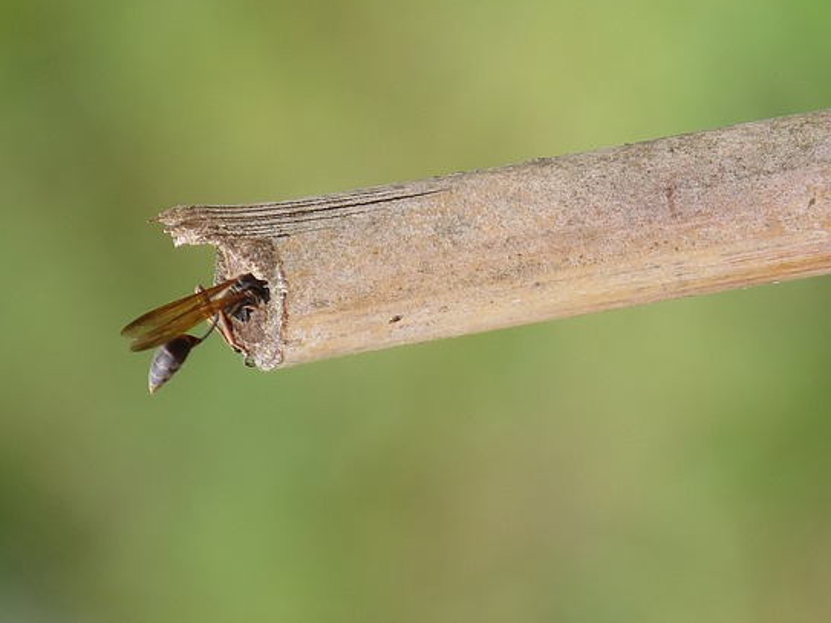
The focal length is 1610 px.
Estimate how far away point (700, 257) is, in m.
0.149
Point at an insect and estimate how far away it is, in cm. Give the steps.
Pixel: (190, 316)
Endpoints: (130, 349), (265, 282)
Size in pixels = √((265 - 130)² + (349 - 282)²) = 151 px
True size ≈ 1.5 cm
Distance = focal length × true size / size in pixels = 1610 × 1.5 / 151 = 16.0 cm
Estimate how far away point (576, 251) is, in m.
0.147
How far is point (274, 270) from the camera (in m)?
0.145
